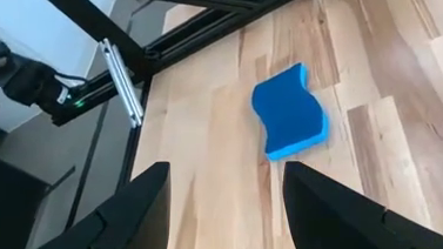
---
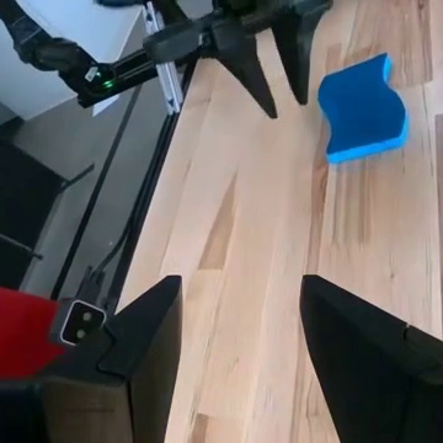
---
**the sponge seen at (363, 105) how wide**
6.8 cm

